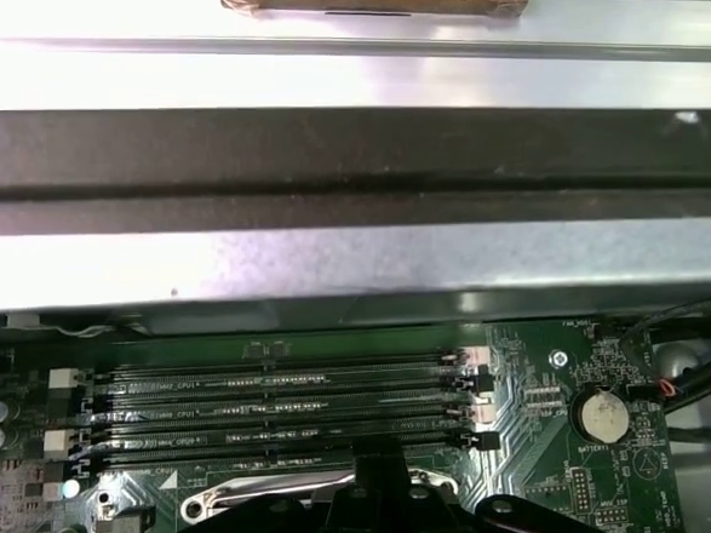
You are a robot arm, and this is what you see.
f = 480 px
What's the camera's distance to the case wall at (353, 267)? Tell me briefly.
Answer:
0.05m or so.
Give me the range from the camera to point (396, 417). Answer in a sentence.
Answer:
I'd estimate 0.18m.
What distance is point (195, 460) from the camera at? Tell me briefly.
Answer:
About 0.18m.
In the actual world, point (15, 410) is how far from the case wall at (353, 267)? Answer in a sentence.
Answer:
I get 0.18m.
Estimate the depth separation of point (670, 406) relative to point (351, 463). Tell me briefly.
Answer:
Close to 0.03m.
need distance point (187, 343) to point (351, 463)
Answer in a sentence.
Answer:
They're about 0.08m apart.
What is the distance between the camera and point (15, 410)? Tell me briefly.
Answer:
Estimated at 0.17m.
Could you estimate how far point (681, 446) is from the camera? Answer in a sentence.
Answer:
I'd say 0.21m.
